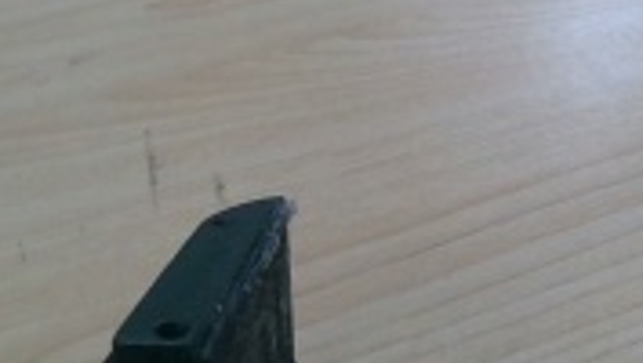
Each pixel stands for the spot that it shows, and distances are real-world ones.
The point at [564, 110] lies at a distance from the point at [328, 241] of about 0.097 m.
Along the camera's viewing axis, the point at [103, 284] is 0.244 m out.
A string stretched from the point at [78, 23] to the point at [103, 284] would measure 0.145 m.
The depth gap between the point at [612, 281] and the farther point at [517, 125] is 0.050 m.
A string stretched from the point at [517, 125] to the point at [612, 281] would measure 0.071 m.
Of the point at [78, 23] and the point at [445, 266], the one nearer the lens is the point at [445, 266].
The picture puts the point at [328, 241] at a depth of 0.243 m.
